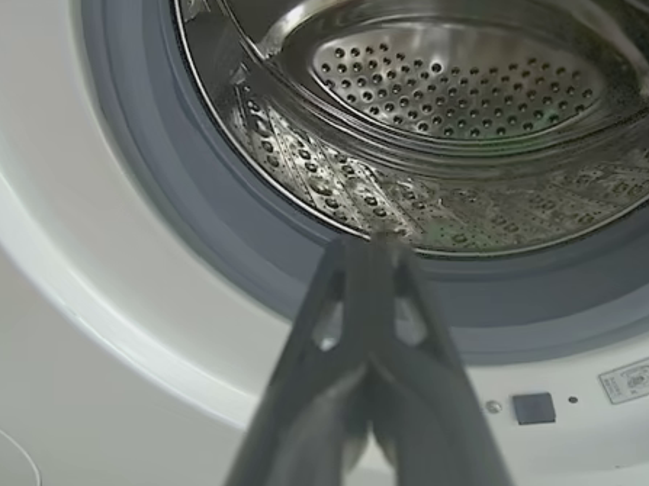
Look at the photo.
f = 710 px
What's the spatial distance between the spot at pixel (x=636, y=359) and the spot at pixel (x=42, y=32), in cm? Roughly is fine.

approximately 34 centimetres

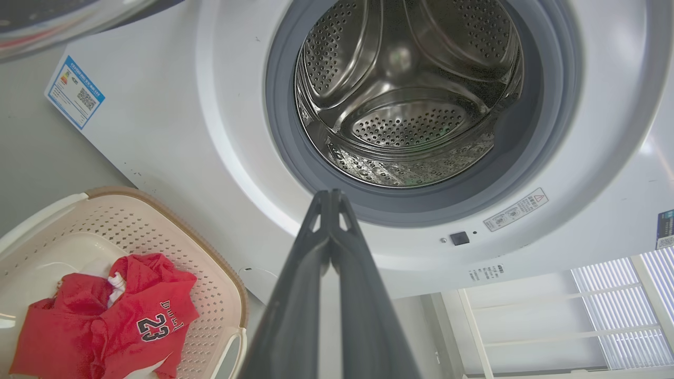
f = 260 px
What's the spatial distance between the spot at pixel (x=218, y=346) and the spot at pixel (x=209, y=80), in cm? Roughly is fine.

approximately 39 centimetres

